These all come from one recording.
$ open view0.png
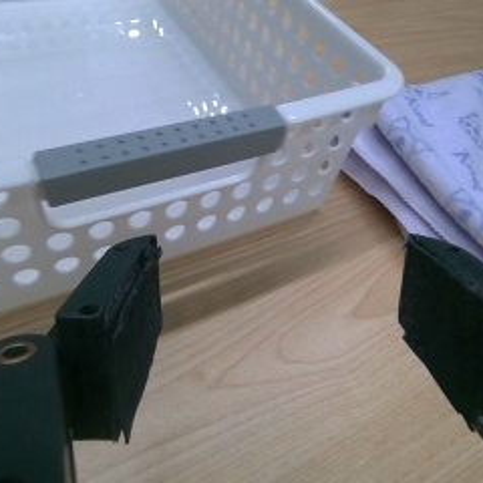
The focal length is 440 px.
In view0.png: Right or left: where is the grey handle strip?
left

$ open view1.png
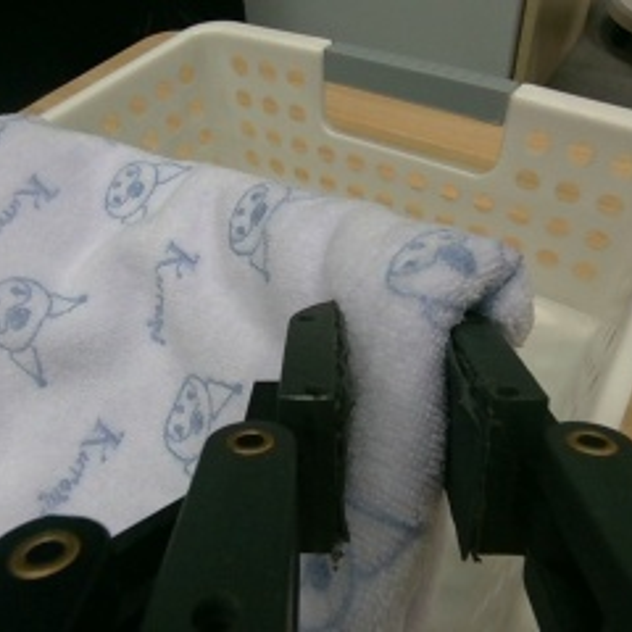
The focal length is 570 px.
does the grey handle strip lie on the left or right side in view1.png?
right

